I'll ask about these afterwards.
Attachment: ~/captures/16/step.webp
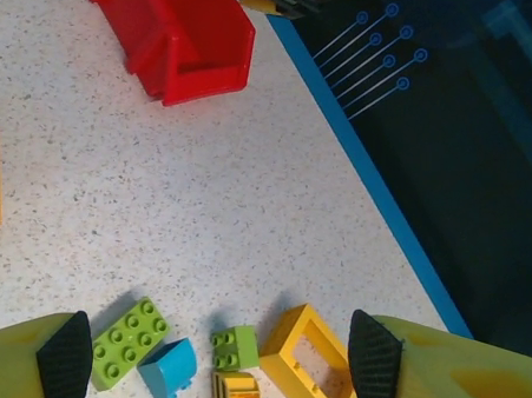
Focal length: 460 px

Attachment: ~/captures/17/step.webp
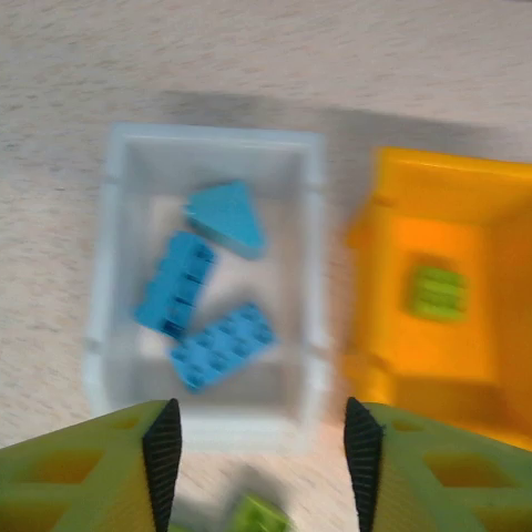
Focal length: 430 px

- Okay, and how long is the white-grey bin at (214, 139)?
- 7.2 inches
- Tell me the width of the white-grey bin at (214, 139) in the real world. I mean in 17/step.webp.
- 4.7 inches
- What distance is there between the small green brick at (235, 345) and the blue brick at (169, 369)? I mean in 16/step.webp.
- 2.5 inches
